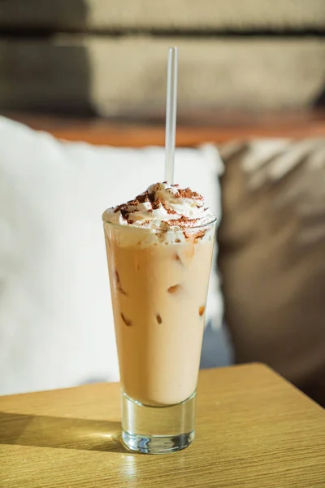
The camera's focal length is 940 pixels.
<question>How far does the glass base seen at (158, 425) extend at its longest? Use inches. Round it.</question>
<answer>2 in or so.</answer>
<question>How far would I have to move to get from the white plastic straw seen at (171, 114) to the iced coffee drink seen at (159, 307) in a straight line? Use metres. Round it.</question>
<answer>roughly 0.14 m</answer>
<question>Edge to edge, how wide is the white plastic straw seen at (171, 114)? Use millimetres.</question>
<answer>About 6 mm across.</answer>
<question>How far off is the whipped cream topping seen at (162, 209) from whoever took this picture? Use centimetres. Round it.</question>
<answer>It's about 63 cm away.</answer>
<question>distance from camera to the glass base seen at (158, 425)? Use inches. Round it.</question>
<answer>About 26 in.</answer>
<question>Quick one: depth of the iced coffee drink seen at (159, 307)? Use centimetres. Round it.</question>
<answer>It's about 63 cm away.</answer>
